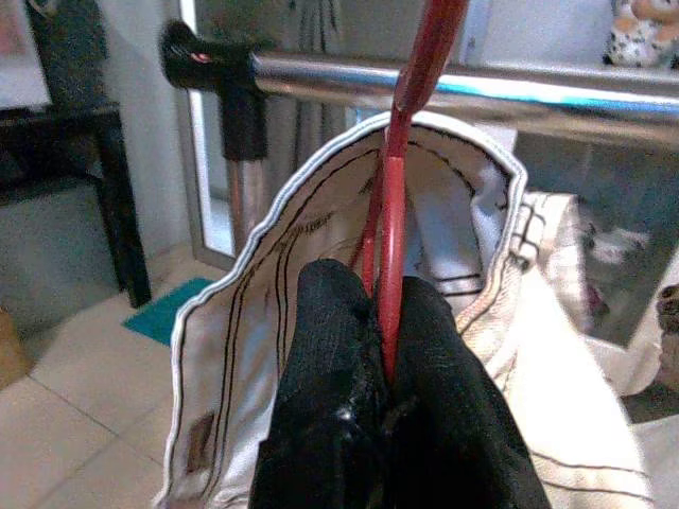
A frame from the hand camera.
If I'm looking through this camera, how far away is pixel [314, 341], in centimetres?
6.5cm.
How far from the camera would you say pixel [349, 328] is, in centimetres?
6.9cm.
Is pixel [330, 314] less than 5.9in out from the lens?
Yes.
